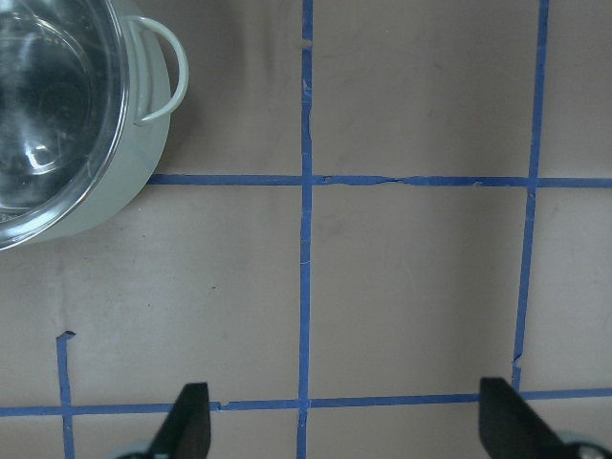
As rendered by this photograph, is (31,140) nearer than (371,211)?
Yes

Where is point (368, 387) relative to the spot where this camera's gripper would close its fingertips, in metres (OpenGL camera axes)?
(0.053, -0.112, -0.317)

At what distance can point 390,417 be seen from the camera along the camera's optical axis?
0.484 m

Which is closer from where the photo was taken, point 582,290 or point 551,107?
point 551,107

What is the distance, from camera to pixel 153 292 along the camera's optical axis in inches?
17.55

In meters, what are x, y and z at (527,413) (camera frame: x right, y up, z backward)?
(0.059, -0.050, -0.119)

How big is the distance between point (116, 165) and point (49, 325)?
22.7 cm

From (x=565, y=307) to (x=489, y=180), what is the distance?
6.58 inches

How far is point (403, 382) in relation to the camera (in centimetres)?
47.9

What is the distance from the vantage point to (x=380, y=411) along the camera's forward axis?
1.581 feet

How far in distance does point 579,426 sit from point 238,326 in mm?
403

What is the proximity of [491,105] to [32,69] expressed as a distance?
42.1 centimetres

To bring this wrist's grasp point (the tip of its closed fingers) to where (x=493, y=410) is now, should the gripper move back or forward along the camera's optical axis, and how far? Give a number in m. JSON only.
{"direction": "back", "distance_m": 0.026}

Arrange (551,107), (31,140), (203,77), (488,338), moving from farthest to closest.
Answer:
(488,338) → (551,107) → (203,77) → (31,140)

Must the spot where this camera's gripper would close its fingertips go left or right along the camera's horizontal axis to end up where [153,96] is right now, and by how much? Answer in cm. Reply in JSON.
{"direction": "left", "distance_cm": 12.6}

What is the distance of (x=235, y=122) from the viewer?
1.410ft

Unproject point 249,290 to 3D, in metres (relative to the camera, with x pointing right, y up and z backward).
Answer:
(-0.060, -0.062, -0.453)

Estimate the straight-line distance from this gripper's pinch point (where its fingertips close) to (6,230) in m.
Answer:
0.269

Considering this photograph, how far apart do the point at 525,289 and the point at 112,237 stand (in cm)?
43.0

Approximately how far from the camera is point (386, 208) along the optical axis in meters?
0.452

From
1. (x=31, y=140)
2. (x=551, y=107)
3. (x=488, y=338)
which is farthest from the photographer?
(x=488, y=338)

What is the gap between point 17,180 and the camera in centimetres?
37.4

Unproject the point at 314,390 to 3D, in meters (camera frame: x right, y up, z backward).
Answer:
(0.006, -0.171, -0.473)

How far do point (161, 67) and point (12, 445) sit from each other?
414 millimetres

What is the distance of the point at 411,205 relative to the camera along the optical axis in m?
0.454

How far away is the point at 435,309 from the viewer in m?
0.471

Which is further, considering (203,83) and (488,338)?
(488,338)
